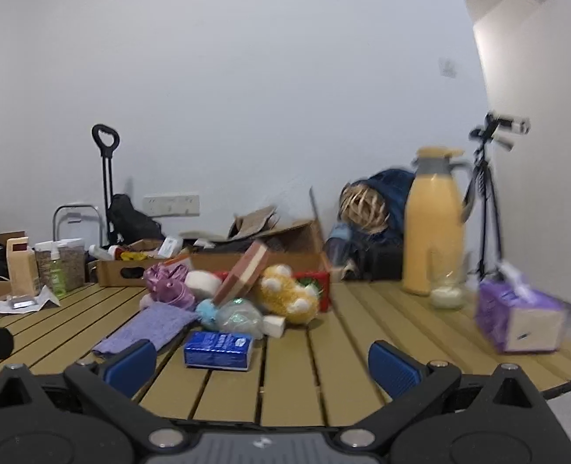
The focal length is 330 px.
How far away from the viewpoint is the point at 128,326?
1.251 feet

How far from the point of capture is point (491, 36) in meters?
1.204

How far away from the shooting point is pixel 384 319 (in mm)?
496

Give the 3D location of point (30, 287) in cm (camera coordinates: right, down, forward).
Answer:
(-60.8, 11.7, 59.5)

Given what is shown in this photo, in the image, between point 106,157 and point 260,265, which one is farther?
point 106,157

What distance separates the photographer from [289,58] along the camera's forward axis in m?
1.291

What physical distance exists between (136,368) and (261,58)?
56.78 inches

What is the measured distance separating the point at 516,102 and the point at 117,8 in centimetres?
201.6

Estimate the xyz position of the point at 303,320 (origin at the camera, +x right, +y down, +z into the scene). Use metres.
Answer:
(0.027, 0.126, 0.458)

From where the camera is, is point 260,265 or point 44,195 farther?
point 44,195

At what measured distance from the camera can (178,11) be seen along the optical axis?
1.262m

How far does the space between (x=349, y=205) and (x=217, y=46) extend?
0.917m

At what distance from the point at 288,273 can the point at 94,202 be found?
1.222 metres

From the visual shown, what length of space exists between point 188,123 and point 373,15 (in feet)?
3.351

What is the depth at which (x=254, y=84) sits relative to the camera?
129.4cm

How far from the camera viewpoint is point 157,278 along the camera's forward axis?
480 mm

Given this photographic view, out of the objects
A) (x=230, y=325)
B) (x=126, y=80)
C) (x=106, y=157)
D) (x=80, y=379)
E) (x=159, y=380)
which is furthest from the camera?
(x=126, y=80)

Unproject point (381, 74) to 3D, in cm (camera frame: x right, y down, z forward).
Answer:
(43.6, -71.2, 130.1)

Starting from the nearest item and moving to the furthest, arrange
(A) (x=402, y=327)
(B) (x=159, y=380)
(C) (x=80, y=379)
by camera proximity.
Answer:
(C) (x=80, y=379)
(B) (x=159, y=380)
(A) (x=402, y=327)

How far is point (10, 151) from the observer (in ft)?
4.127

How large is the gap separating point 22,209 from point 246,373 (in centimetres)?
165.5

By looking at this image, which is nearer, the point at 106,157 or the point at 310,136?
the point at 106,157

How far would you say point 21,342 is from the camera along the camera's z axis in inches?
13.82
